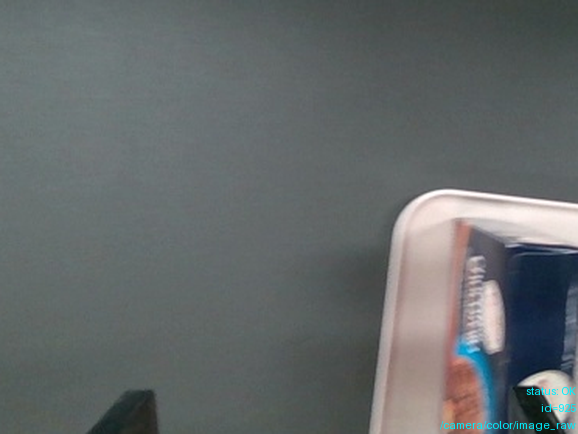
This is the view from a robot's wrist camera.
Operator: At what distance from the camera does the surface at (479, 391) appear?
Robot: 12.8 inches
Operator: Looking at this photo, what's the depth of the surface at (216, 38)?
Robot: 16.4 inches
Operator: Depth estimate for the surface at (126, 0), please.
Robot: 16.4 inches
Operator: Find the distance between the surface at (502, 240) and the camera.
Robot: 12.1 inches
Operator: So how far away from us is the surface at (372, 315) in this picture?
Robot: 16.8 inches
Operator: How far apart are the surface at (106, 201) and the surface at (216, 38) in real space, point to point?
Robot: 5.3 inches
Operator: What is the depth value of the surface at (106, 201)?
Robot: 16.9 inches
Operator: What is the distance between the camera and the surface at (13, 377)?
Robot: 17.0 inches
